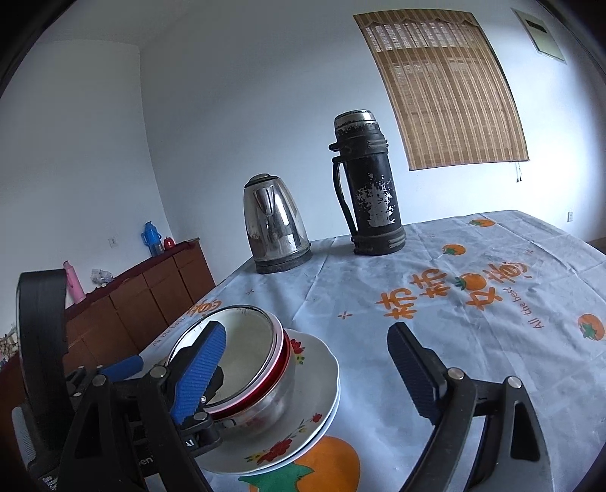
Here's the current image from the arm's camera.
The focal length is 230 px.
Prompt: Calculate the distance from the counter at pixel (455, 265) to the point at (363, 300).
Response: Roughly 0.6 feet.

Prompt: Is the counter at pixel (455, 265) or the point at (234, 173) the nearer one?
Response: The counter at pixel (455, 265).

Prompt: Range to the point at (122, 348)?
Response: Roughly 4.4 feet.

